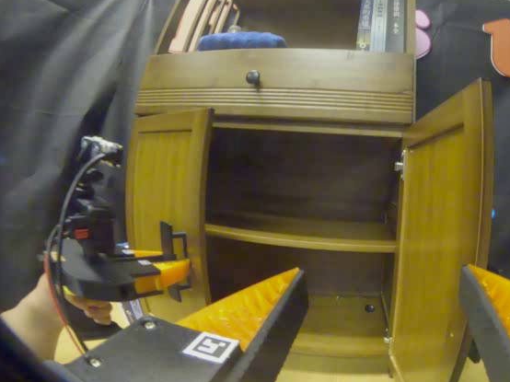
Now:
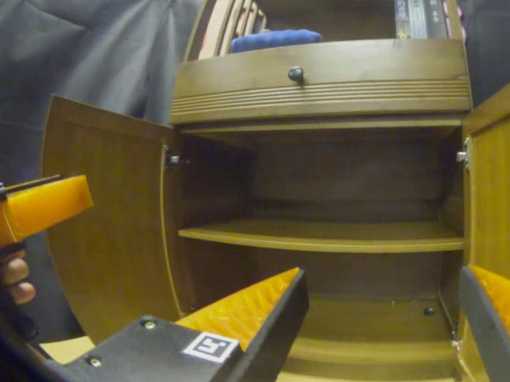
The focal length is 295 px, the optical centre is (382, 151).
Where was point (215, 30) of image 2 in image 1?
[189, 22]
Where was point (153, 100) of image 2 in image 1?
[123, 86]
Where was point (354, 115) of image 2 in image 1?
[303, 120]
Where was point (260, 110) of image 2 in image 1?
[218, 110]
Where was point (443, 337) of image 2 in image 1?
[378, 333]
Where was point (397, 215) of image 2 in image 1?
[342, 215]
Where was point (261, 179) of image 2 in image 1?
[218, 172]
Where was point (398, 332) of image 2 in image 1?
[337, 326]
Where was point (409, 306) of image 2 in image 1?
[350, 303]
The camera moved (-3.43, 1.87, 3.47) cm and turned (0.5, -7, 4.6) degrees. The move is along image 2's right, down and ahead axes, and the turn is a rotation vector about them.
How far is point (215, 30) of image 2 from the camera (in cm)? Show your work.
In image 1: (189, 22)
Lens distortion: too large to triangulate
Depth by eye: about 73.2 cm
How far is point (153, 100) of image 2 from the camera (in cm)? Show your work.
In image 1: (123, 86)
Lens distortion: too large to triangulate
Depth by eye: about 76.5 cm
